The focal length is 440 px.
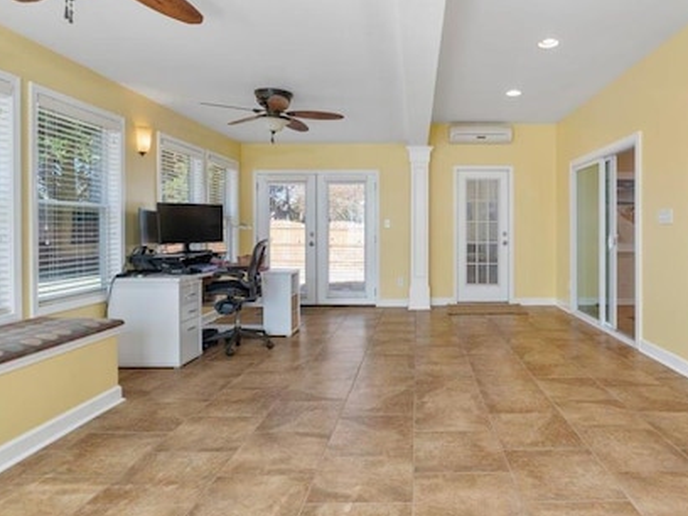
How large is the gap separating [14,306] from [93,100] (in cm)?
183

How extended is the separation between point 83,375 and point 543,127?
5.95 meters

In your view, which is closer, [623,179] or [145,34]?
[145,34]

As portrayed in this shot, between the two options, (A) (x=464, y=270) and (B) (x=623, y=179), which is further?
(A) (x=464, y=270)

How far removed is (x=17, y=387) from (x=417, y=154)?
4953 millimetres

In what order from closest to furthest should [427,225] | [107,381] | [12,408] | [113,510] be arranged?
[113,510]
[12,408]
[107,381]
[427,225]

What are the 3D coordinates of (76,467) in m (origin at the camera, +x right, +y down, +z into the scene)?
(-1.26, 1.02, 2.45)

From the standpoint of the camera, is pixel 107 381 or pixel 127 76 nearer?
pixel 107 381

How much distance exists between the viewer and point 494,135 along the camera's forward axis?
5825 millimetres

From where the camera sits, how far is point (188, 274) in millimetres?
4451

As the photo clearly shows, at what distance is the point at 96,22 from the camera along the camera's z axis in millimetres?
3171

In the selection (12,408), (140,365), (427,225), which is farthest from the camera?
(427,225)

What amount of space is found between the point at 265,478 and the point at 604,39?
371cm

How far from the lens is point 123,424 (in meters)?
2.94

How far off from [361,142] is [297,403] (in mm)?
4445

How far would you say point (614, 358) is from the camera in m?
3.54

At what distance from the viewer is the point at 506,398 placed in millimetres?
2872

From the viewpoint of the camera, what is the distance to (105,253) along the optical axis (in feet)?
14.4

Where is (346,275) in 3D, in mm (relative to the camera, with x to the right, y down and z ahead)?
(111, 258, 6909)

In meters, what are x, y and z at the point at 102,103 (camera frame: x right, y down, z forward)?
(-2.08, -1.39, 4.25)

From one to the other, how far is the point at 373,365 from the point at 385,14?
269 cm

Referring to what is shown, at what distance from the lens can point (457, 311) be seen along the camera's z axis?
5892mm

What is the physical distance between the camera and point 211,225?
5230 mm
